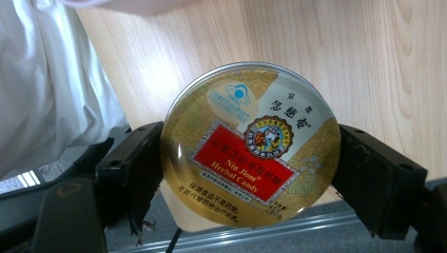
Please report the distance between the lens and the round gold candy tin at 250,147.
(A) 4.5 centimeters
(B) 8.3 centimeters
(B)
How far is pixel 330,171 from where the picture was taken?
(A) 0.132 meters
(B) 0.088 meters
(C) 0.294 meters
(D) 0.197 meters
(B)
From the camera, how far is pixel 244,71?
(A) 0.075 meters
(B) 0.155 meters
(A)
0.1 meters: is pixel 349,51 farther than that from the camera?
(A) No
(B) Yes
(B)
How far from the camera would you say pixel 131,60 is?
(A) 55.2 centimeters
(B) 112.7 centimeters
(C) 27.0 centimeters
(C)
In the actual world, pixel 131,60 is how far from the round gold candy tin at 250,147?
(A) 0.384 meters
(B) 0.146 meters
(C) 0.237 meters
(C)
